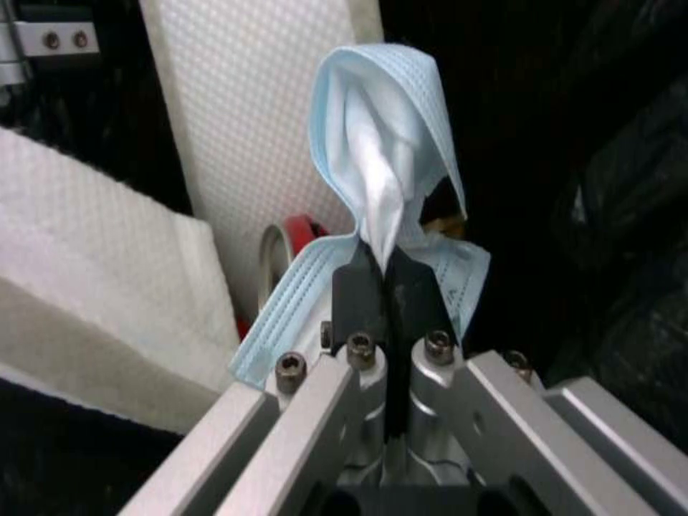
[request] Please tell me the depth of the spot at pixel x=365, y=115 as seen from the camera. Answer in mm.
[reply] 136 millimetres.
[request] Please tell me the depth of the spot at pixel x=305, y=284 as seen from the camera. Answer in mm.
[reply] 149 millimetres.
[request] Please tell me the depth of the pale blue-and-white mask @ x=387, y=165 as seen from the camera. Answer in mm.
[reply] 131 millimetres.
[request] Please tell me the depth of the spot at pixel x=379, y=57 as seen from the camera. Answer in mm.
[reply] 129 millimetres.
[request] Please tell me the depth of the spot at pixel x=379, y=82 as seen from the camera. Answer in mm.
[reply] 132 millimetres.
